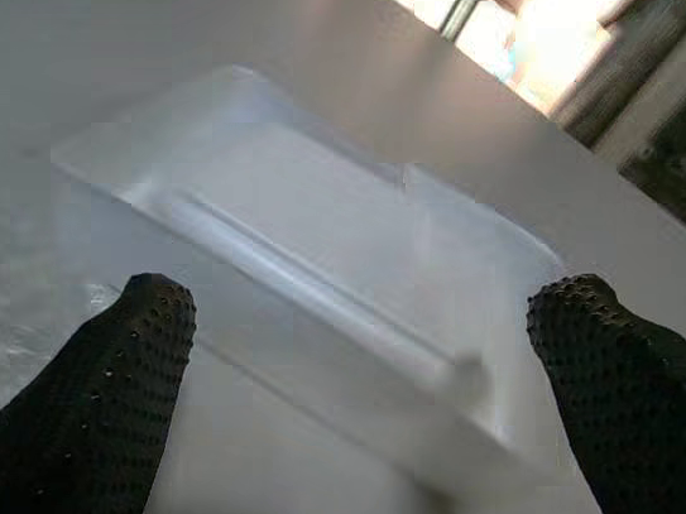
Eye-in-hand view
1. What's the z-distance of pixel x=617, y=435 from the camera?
About 7.5 cm.
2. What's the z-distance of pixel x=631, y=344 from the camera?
About 7.3 cm.
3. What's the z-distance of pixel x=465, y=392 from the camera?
About 13.1 cm.
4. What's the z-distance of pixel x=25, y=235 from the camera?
About 12.8 cm.
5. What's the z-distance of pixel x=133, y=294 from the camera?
About 8.2 cm.
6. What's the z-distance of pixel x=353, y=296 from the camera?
About 13.1 cm.
